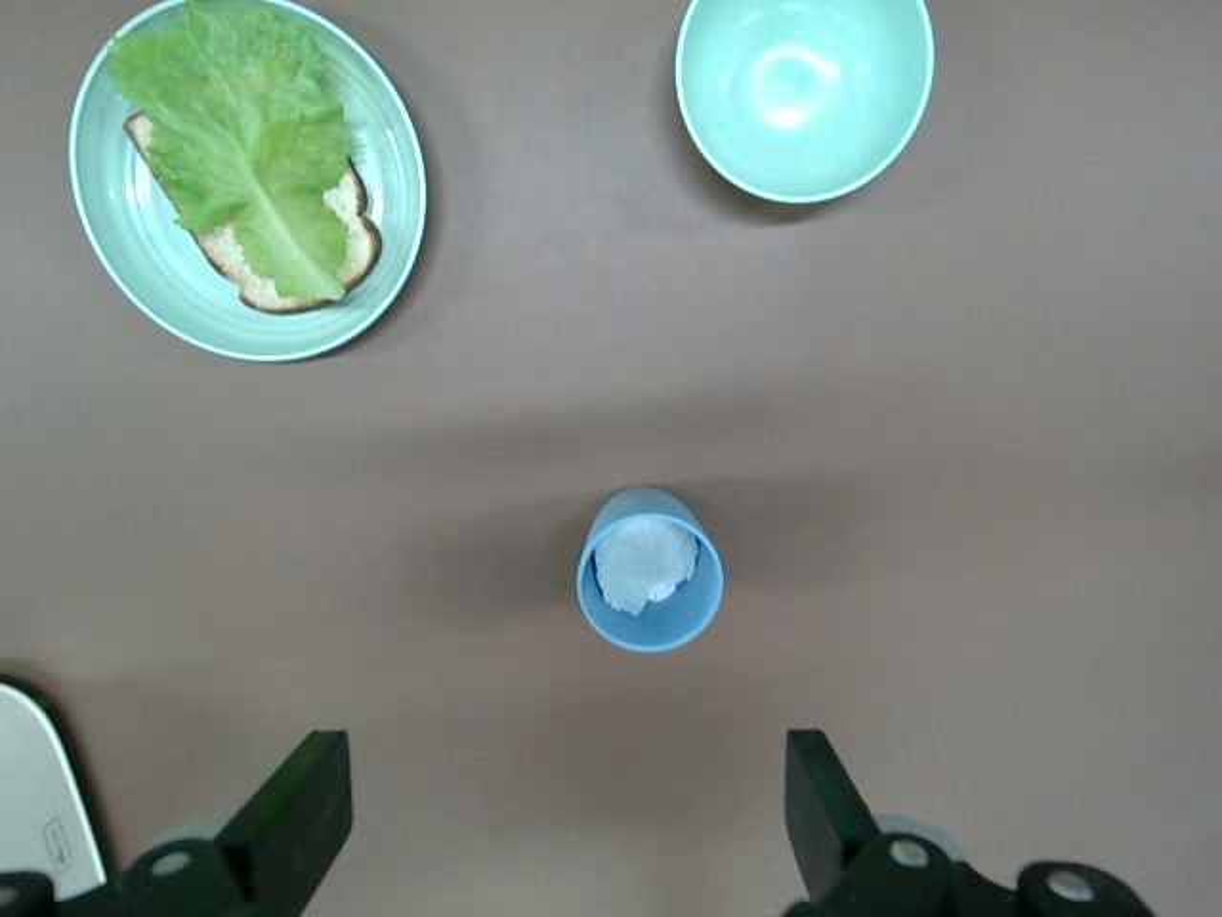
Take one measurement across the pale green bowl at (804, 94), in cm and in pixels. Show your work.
Actual span ≈ 13.1 cm
Edge pixels: (678, 101), (927, 101)
Apparent span = 927 - 678 = 249 px
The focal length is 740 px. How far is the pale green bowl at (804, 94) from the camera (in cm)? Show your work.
Depth = focal length · actual span / apparent span = 740 · 13.1 / 249 = 38.9 cm
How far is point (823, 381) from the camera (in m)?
0.474
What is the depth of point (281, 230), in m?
0.415
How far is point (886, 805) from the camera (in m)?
0.550
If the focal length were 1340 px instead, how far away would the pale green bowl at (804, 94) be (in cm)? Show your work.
Depth = focal length · actual span / apparent span = 1340 · 13.1 / 249 = 70.5 cm
